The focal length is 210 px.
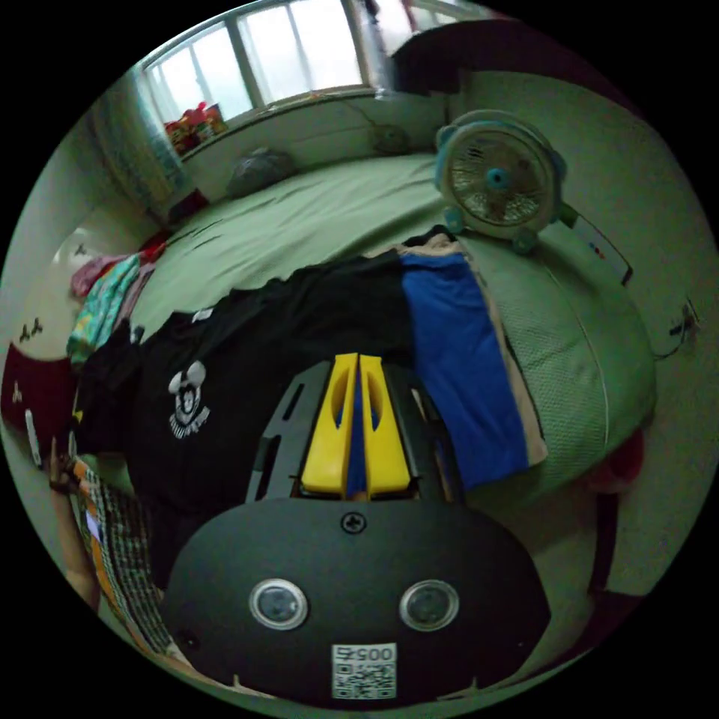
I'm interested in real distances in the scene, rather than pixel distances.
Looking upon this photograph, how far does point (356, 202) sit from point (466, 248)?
381 mm

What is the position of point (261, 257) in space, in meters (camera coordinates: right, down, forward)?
(-0.250, -0.267, 0.450)

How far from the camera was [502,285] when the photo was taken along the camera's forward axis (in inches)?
12.52

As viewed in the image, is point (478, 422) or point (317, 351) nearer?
point (478, 422)

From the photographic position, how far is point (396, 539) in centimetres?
4.0

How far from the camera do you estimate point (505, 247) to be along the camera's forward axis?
0.361 m

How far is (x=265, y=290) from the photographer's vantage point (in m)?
0.365

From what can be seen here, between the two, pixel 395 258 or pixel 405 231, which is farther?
pixel 405 231

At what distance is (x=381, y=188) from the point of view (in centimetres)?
57.1

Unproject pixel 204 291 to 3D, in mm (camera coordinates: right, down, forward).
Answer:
(-417, -192, 444)

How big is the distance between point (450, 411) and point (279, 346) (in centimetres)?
25.8

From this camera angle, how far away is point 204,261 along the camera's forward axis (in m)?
0.534

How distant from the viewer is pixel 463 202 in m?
0.351

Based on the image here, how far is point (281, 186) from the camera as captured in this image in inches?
31.00

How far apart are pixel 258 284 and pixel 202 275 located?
279 mm

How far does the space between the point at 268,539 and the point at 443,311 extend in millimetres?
278

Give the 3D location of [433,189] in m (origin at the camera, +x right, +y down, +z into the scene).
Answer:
(0.235, -0.571, 0.523)

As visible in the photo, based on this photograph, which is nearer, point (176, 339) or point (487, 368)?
point (487, 368)

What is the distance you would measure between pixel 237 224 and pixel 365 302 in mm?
798

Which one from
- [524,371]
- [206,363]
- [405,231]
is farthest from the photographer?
[405,231]

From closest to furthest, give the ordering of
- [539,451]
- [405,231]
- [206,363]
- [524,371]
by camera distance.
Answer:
[539,451] → [524,371] → [206,363] → [405,231]

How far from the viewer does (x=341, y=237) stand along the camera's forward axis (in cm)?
43.2

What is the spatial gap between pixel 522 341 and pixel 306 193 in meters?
0.898
